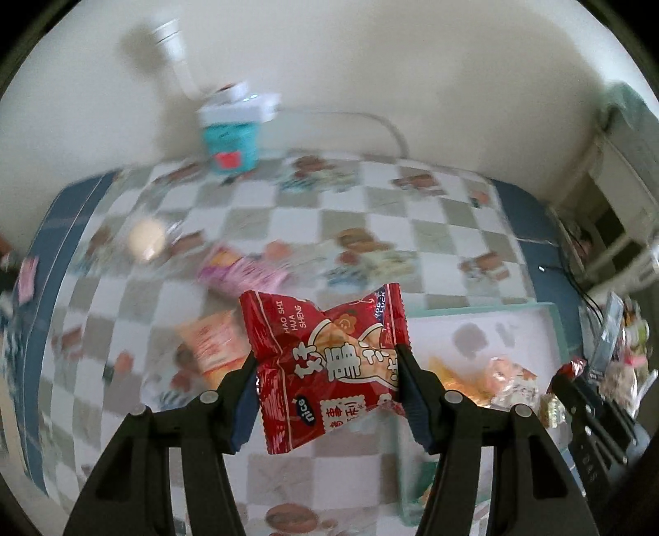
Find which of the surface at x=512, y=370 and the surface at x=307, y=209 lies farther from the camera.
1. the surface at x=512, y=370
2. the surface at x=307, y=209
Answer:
2
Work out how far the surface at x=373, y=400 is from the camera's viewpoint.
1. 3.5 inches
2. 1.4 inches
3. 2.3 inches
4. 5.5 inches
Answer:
1
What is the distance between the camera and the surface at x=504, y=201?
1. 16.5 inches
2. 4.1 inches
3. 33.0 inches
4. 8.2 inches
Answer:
1
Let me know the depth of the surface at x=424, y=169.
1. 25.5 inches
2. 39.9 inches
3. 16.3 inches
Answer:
3
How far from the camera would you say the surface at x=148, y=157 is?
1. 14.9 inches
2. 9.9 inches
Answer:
1
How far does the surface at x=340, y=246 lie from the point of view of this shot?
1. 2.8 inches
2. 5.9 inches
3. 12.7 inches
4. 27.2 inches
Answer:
3
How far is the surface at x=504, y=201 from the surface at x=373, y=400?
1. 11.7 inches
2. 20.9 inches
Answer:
2
